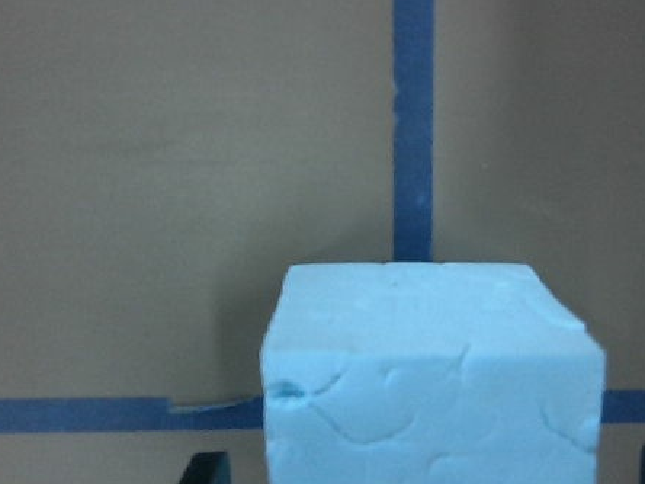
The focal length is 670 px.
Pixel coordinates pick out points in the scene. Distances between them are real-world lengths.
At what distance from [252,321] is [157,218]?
0.115 ft

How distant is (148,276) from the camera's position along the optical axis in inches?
6.87

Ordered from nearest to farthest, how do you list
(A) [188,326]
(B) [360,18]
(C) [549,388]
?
(C) [549,388] → (B) [360,18] → (A) [188,326]

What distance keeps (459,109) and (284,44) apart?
45 millimetres

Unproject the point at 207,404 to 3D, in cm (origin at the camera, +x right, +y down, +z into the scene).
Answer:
(-3.0, 4.3, 18.1)

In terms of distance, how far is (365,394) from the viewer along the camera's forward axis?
0.371ft

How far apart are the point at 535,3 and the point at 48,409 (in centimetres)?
16.0

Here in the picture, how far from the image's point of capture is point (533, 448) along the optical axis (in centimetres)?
11.3

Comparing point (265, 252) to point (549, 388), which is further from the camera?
point (265, 252)

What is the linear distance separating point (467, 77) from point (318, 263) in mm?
59

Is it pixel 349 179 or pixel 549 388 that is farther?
pixel 349 179

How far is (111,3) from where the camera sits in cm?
16.0

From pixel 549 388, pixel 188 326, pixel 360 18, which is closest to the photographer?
pixel 549 388

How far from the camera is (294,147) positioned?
0.541 ft

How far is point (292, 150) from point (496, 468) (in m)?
0.09

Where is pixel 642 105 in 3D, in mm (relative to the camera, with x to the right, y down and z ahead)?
(78, -33, 157)

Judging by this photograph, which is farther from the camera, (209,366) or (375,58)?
(209,366)

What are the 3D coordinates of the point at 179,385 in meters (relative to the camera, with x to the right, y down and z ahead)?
(-0.037, 0.037, 0.181)

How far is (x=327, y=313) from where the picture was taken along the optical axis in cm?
13.2

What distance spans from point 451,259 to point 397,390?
6.3 centimetres

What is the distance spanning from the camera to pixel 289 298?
0.468ft

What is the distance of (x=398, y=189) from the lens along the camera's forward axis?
165 millimetres

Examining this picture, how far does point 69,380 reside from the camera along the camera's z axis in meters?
0.18
